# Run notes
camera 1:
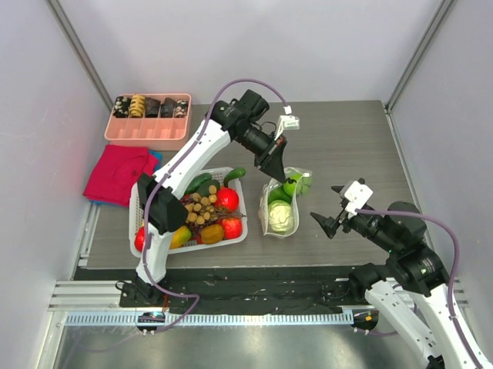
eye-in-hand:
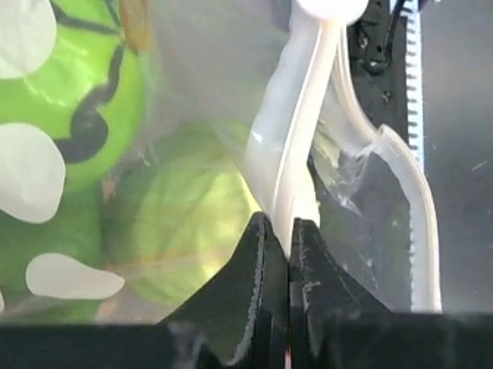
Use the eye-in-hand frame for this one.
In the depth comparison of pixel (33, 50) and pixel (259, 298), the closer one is pixel (259, 298).
